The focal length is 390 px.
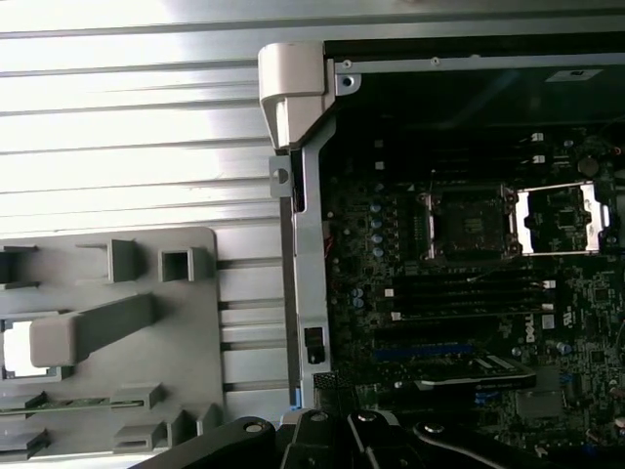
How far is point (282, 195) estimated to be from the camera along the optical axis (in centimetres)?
22.7

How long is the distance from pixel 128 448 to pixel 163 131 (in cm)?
29.7

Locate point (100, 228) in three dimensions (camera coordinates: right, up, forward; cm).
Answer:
(-20.7, 1.0, 37.8)

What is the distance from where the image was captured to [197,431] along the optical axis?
0.360 metres

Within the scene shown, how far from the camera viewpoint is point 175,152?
381mm

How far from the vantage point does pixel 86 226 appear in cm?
37.7

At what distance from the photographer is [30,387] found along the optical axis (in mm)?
364

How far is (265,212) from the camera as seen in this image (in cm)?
38.1

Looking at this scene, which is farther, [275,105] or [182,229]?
[182,229]

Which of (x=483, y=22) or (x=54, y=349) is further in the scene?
(x=483, y=22)

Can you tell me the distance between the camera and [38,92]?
0.381 metres

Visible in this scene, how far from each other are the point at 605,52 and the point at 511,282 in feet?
0.678

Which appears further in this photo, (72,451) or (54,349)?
(72,451)

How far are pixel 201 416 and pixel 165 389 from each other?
5.2 cm

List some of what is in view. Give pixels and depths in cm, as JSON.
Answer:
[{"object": "socket", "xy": [468, 223], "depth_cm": 36.2}, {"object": "cpu", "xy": [20, 347], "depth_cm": 35.1}]

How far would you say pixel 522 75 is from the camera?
0.811 feet

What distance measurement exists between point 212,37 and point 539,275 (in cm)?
39.3

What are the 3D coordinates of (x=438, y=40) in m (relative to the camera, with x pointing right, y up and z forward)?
(0.072, 0.111, 0.216)
